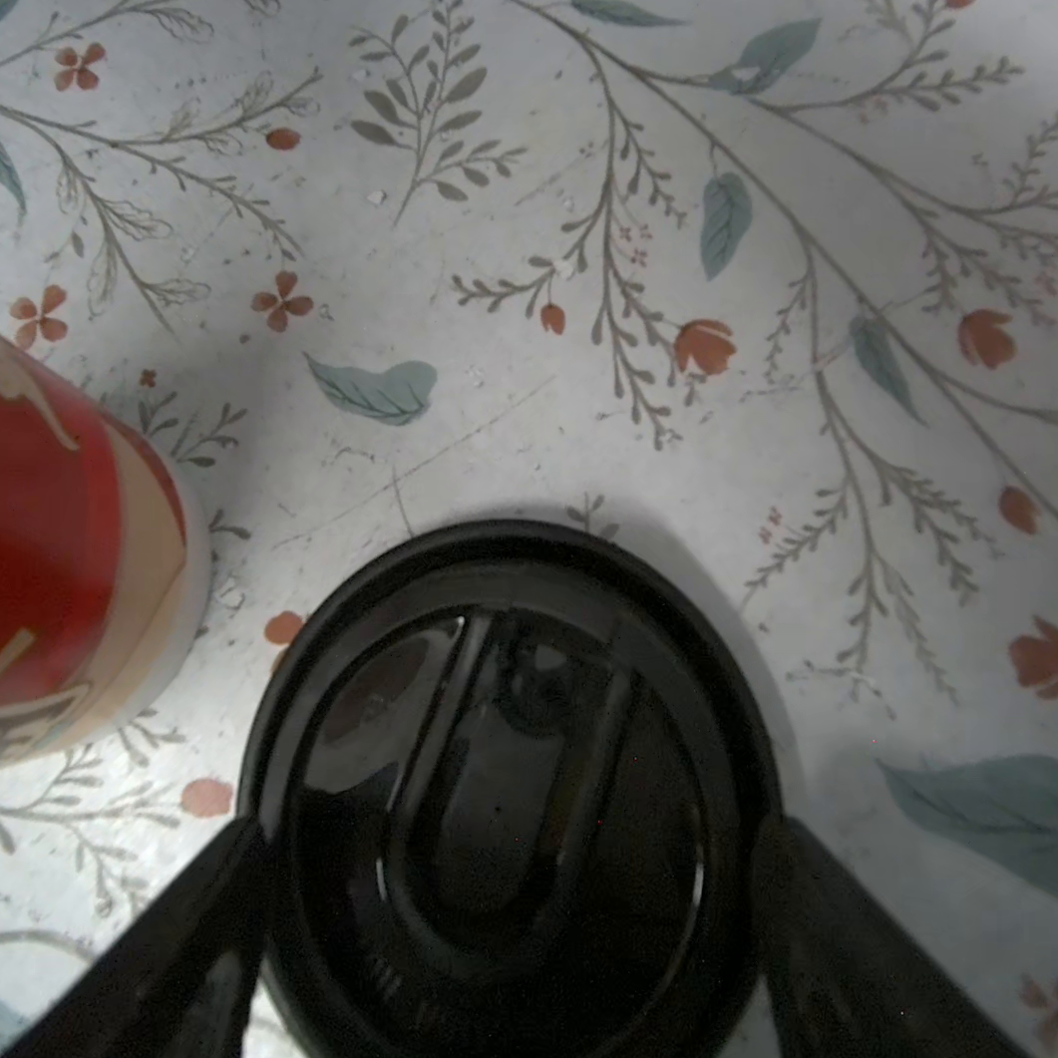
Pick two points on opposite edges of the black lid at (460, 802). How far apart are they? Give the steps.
Real size ≈ 9.0 cm
Edge pixels: (244, 805), (778, 800)
Apparent size = sqrt((778 - 244)^2 + (805 - 800)^2) = 534 px
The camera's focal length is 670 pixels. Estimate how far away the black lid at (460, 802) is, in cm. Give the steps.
Depth = focal length * real size / apparent size = 670 * 9.0 / 534 = 11.3 cm
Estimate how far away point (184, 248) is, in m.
0.149
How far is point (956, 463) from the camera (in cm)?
12.7
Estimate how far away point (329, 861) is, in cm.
11.3
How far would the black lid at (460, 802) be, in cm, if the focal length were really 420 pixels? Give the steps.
Depth = focal length * real size / apparent size = 420 * 9.0 / 534 = 7.1 cm
